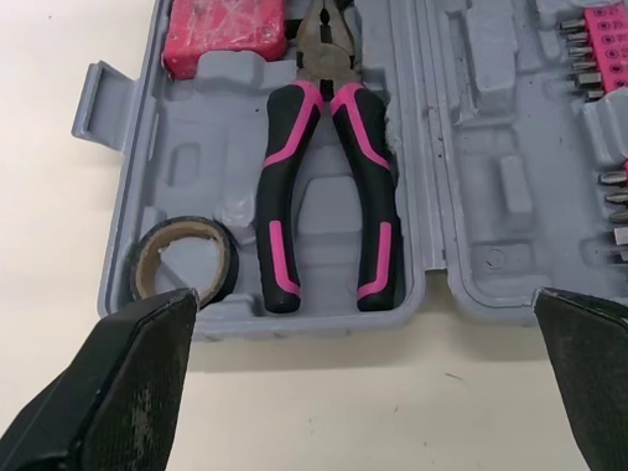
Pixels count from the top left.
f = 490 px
- I need the actual distance from the dark tape roll at [185, 262] to the pink tape measure at [226, 13], not the on-screen one. I need it in cm.
= 12.6
- The dark tape roll at [185, 262] or the pink tape measure at [226, 13], which one's closer?
= dark tape roll
- Give me the depth of the spot at pixel [240, 362]. I need it in cm.
= 17.9
- Camera distance of the spot at pixel [112, 379]? I need it in cm.
= 6.3
- Say the depth of the spot at pixel [95, 79]. I need it in cm.
= 21.1
- how far away is the spot at pixel [465, 469] from the camera in this shot
I need it in cm.
= 15.2
- The spot at pixel [325, 459] is how far from the camera? I need it in cm.
= 16.0
- i need the depth for the spot at pixel [48, 392]
I need it in cm.
= 6.1
